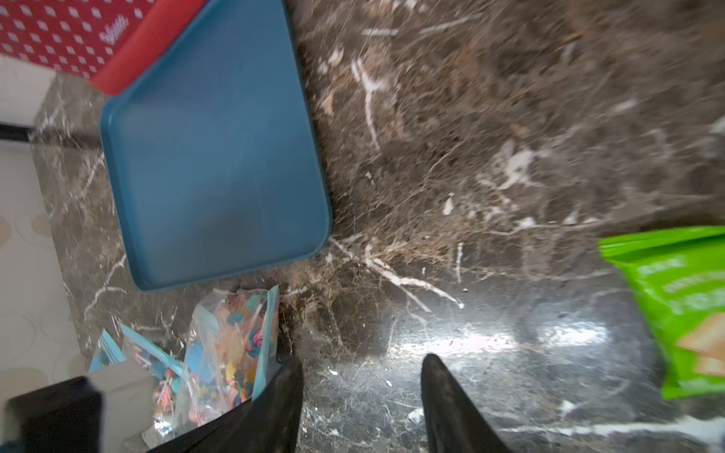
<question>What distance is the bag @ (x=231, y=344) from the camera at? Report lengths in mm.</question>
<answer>The depth is 288 mm.</answer>
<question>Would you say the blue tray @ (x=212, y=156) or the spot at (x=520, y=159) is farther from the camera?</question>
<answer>I'd go with the blue tray @ (x=212, y=156).</answer>
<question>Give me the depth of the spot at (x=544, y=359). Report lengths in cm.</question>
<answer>16.3 cm from the camera.</answer>
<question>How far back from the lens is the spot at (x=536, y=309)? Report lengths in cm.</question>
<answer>Somewhere near 16.3 cm.</answer>
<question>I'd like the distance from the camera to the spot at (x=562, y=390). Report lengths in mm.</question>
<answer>The depth is 161 mm.</answer>
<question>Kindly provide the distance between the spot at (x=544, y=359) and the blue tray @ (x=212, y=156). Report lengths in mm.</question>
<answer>Roughly 346 mm in a straight line.</answer>
